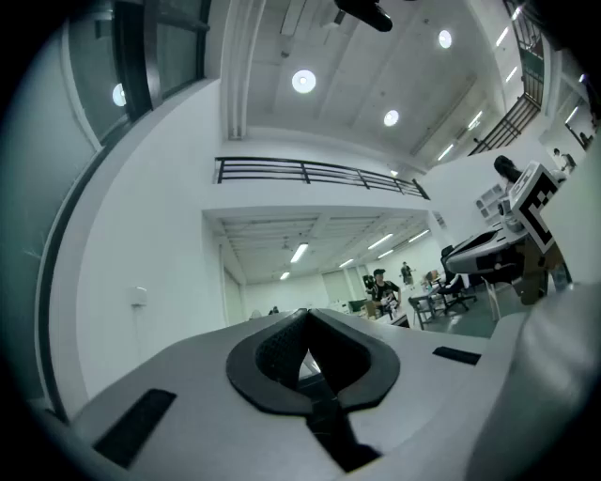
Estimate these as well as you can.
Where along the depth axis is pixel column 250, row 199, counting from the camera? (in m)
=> Maybe 1.787 metres.
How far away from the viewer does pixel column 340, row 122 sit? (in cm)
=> Looks like 345.8 centimetres.
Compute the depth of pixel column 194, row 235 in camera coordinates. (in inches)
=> Roughly 51.6 inches from the viewpoint.
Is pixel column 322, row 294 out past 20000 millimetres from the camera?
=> no
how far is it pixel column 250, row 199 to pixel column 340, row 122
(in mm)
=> Just about 3830 millimetres.
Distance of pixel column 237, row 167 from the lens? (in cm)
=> Roughly 221.3 centimetres from the viewpoint.
